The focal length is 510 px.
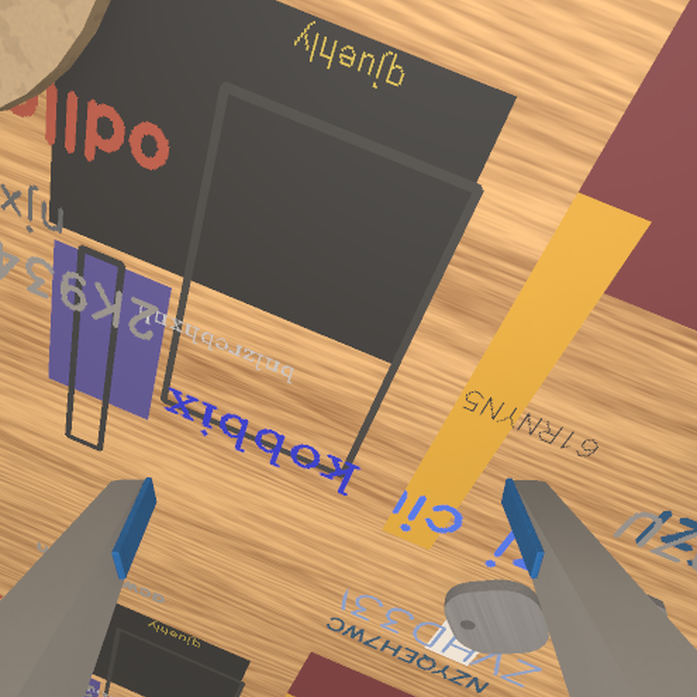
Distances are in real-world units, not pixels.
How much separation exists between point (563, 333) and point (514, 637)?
0.091m

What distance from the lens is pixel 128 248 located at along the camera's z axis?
0.371ft

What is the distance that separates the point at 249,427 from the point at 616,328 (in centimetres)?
8.6

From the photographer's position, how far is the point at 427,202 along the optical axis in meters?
0.096

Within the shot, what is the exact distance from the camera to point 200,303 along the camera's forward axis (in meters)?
0.116

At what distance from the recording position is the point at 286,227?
103 millimetres

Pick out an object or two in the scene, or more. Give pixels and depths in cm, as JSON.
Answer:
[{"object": "key", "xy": [499, 617], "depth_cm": 13.9}]

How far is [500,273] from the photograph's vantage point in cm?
9.9

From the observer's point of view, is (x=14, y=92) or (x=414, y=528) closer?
(x=14, y=92)

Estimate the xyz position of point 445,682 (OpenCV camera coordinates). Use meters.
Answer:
(0.031, 0.105, 0.163)

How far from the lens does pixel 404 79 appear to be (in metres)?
0.087

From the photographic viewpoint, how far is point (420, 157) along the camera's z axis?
0.303 ft

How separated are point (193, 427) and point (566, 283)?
9.6cm

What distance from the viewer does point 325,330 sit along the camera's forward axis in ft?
0.370

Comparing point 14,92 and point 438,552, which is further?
point 438,552

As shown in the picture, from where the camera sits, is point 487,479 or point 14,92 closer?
point 14,92

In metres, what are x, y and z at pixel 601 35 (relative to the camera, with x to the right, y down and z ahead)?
(0.039, -0.048, 0.079)

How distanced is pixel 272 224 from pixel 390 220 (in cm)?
2.4
